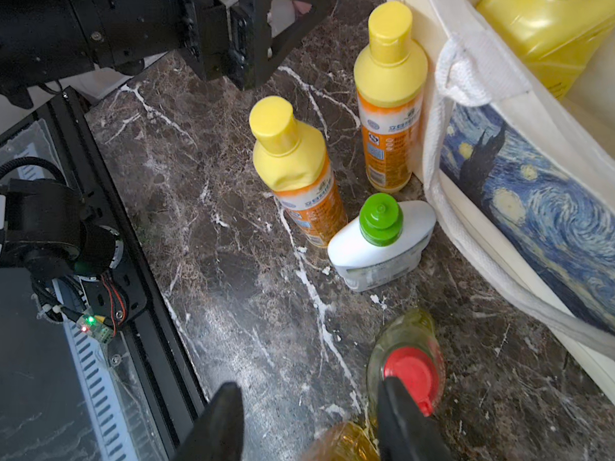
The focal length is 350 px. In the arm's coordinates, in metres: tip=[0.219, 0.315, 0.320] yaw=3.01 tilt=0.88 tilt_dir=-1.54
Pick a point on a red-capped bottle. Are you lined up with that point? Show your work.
Red-capped bottle: pixel (408, 367)
Where the gripper would land if lowered straight down: (364, 368)
Offset right in the picture ≈ 0.033 m
Offset up in the picture ≈ 0.005 m
Picture right, in the arm's axes = (cos(yaw), sin(yaw)) = (cos(3.01), sin(3.01)) = (-0.991, 0.131)
Picture up, in the arm's axes = (-sin(yaw), cos(yaw)) = (-0.131, -0.991)
Move = offset right × picture right + offset up × picture up = 0.033 × (-0.991, 0.131) + 0.005 × (-0.131, -0.991) = (-0.033, -0.001) m
New position = tip + move = (0.219, 0.315) + (-0.033, -0.001) = (0.186, 0.314) m
Distance to move = √((-0.033)² + (-0.001)²) = 0.033 m
Lined up (within 0.02 m)? 0.033 ≥ 0.02, so no
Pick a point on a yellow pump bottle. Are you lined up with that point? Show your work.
Yellow pump bottle: pixel (551, 13)
Where the gripper would land if lowered straight down: (364, 368)
Offset right in the picture ≈ 0.139 m
Offset up in the picture ≈ 0.200 m
Picture right, in the arm's axes = (cos(yaw), sin(yaw)) = (cos(3.01), sin(3.01)) = (-0.991, 0.131)
Picture up, in the arm's axes = (-sin(yaw), cos(yaw)) = (-0.131, -0.991)
Move = offset right × picture right + offset up × picture up = 0.139 × (-0.991, 0.131) + 0.200 × (-0.131, -0.991) = (-0.164, -0.180) m
New position = tip + move = (0.219, 0.315) + (-0.164, -0.180) = (0.055, 0.135) m
Distance to move = √((-0.164)² + (-0.180)²) = 0.244 m
Lined up (within 0.02 m)? 0.244 ≥ 0.02, so no
